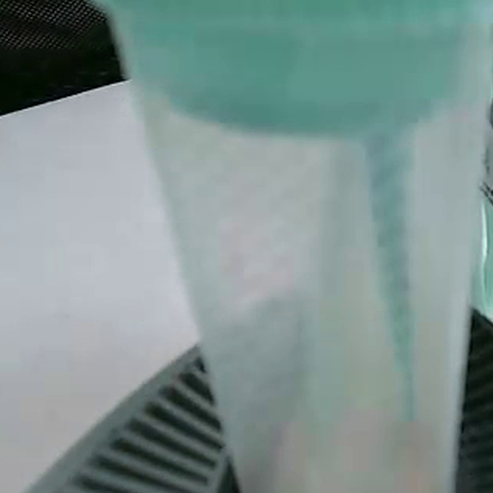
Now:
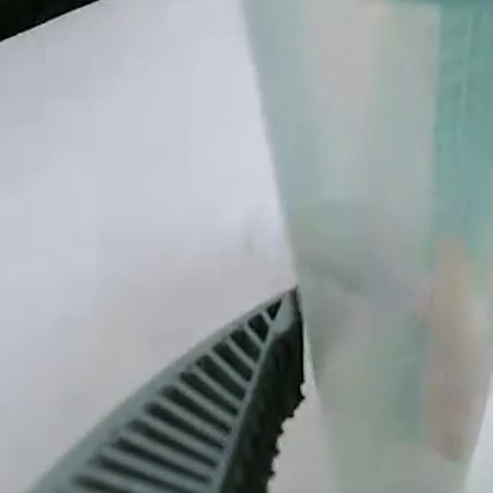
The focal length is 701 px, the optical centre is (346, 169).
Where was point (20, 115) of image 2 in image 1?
[37, 184]
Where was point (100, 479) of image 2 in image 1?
on the gripper
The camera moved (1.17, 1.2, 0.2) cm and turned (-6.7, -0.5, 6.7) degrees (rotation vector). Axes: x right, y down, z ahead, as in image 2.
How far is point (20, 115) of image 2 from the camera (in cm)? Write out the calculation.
Match in image 1: (37, 184)
Lens distortion: small
Without the rotation = (37, 184) rotated by (6.7, 0.5, -6.7) degrees = (43, 138)
Parallax in x = 43 - 20 = 23 px
Pixels from centre = 43 - 346 = -303 px
Depth = (focal length * move right - pixels from centre * move ahead) / parallax = (701 * 1.17 - (-303) * 0.2) / 23 = (820.17 - (-60.6)) / 23 = 880.77 / 23 = 38.3 cm
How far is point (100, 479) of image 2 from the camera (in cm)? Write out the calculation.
Match in image 1: it moves with the camera, so can't triangulate
Depth: about 8.4 cm
